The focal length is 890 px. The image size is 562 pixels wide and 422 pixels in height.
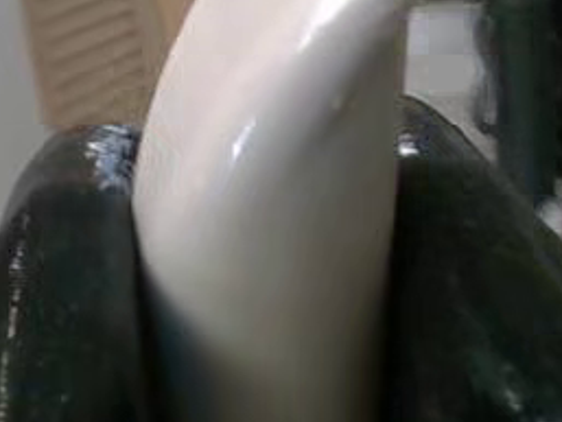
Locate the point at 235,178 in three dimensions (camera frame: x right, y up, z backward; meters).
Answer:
(-0.003, 0.002, -0.062)

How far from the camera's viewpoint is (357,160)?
6.3cm

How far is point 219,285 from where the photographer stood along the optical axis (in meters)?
0.07

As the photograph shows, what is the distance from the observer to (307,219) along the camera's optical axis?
6.3 centimetres

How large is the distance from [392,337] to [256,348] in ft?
0.03

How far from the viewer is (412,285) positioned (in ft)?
0.23

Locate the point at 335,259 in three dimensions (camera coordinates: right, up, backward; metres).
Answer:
(0.004, -0.003, -0.065)

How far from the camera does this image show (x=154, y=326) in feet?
0.23

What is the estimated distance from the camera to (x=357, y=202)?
64 mm

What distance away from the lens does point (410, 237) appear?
0.07m

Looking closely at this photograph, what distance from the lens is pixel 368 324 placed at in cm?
7.0

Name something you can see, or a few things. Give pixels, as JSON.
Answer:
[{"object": "dustpan handle", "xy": [331, 73]}]
